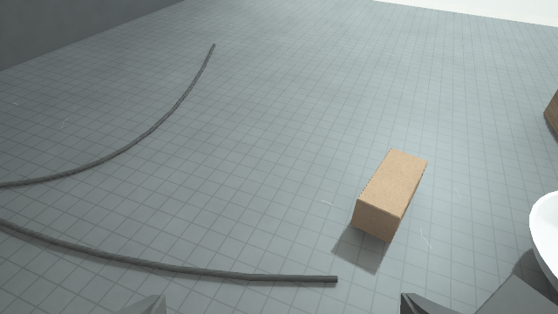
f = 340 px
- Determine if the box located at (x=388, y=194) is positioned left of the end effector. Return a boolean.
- False
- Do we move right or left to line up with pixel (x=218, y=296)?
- Left.
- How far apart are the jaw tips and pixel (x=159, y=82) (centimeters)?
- 38.1 cm.
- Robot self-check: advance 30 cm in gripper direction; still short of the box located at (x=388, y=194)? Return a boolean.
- False
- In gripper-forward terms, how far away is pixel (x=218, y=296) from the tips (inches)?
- 3.1 in.
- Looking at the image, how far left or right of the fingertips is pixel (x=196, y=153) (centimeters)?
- Left 8.3 cm.
